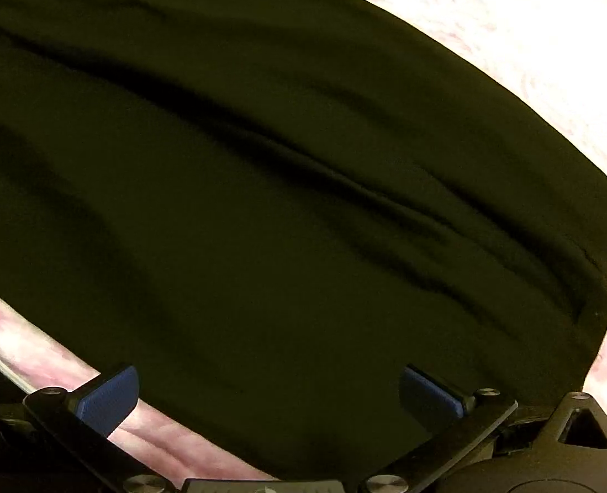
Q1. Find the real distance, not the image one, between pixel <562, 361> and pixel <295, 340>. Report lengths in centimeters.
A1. roughly 24.4 cm

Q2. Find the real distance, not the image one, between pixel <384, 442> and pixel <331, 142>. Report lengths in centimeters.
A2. roughly 22.3 cm

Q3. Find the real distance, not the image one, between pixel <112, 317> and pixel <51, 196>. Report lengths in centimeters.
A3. roughly 10.2 cm

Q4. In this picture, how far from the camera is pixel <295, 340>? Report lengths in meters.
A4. roughly 0.277 m

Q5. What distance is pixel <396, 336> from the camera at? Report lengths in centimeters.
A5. roughly 28.7 cm

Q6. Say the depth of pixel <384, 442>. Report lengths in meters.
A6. roughly 0.275 m

